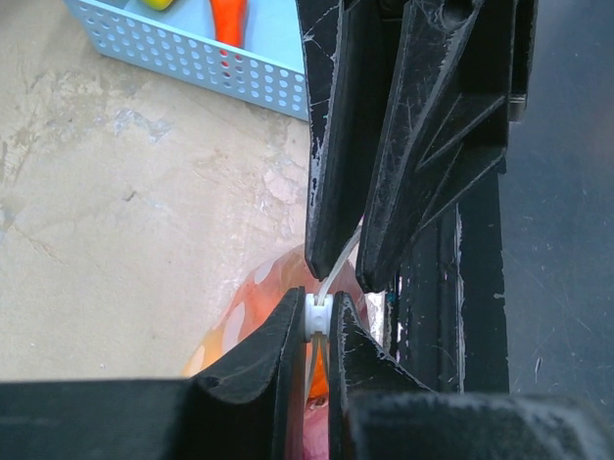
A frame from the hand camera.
Looking through the camera, the surface at (x=206, y=226) is about 41.6 cm away.
The z-distance from the camera to the surface at (x=135, y=56) is 45.0 cm.
Comparing how far the surface at (x=436, y=441) and the surface at (x=124, y=143) are from the camera, the nearer is the surface at (x=436, y=441).
Measured from the camera, the surface at (x=551, y=54) is 54.5 cm away.
